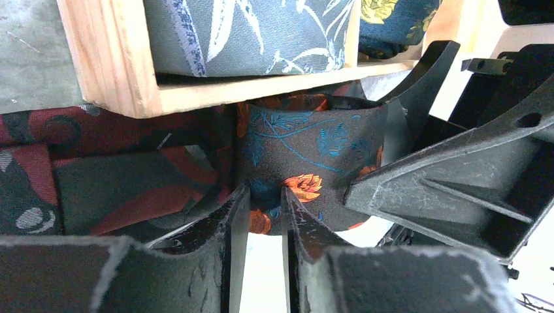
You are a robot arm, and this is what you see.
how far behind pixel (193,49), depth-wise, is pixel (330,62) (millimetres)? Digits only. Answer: 36
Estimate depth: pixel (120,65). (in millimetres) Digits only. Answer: 71
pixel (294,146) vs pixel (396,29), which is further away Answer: pixel (396,29)
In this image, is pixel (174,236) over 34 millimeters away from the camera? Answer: Yes
